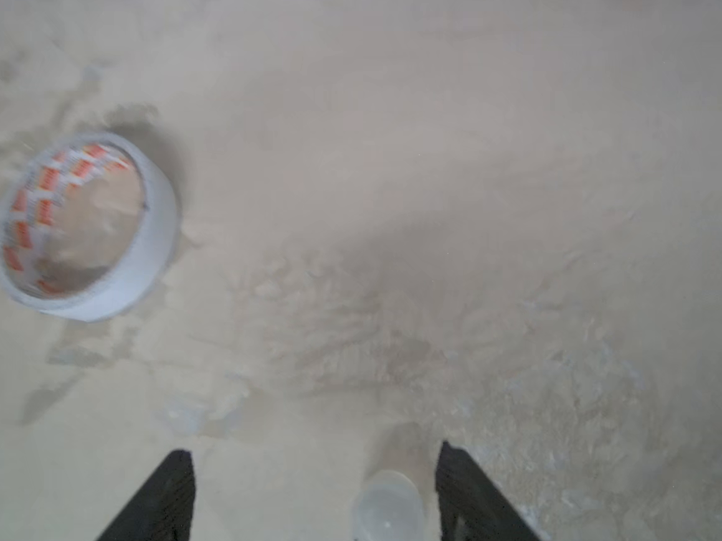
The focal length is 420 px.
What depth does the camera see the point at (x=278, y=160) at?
21.7 cm
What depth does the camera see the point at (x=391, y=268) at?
19.6 cm
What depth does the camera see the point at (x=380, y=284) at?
19.4 cm
